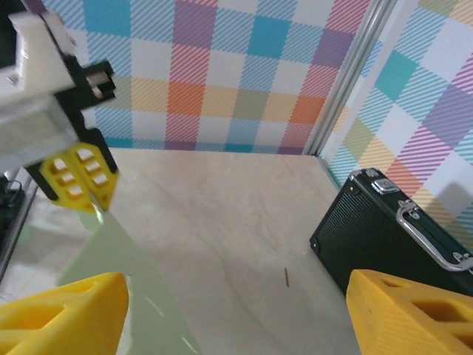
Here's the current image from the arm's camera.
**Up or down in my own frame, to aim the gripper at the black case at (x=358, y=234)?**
Down.

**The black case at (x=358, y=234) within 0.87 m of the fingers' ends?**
Yes.

